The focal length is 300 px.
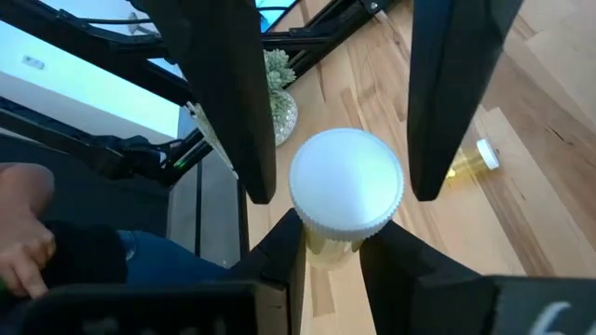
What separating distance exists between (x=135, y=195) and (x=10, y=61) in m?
1.30

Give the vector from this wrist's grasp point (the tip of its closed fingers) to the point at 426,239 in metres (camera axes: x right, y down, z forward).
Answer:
(0.104, 0.049, 0.172)

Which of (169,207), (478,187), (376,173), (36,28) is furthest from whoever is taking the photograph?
(169,207)

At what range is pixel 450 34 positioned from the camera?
0.197ft

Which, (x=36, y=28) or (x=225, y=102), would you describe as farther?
(x=36, y=28)

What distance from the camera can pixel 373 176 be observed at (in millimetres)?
68

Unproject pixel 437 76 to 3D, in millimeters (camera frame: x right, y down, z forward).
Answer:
(29, -20, 66)

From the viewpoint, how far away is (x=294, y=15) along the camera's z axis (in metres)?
0.56

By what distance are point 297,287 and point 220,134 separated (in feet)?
0.14

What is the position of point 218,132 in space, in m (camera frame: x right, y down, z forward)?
(-0.022, -0.009, 0.076)

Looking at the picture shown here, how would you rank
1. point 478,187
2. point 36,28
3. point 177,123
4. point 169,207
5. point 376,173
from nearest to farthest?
point 376,173
point 478,187
point 36,28
point 169,207
point 177,123

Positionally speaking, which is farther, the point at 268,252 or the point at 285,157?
the point at 285,157

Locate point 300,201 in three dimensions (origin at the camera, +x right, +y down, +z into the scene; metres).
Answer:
(-0.001, 0.008, 0.067)

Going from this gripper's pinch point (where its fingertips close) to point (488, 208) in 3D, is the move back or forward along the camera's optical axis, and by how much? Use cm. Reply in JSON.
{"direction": "forward", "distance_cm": 14.6}

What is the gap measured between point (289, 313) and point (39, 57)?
3180 mm

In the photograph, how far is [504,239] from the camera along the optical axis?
0.789 ft

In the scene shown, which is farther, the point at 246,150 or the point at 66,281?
the point at 66,281

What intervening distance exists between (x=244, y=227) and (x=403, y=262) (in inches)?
16.82

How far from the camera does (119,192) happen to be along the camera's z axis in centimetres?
217.6

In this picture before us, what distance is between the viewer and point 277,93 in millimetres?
392

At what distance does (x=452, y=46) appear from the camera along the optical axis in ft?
0.20

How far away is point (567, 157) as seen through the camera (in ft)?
0.75

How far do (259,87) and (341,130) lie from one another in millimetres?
24

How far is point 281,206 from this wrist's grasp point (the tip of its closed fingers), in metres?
0.33

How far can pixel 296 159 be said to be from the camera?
0.07 m

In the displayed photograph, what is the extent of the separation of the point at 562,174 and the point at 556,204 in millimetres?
24

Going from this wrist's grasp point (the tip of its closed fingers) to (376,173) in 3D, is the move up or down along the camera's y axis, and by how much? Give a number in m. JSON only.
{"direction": "up", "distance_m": 0.017}
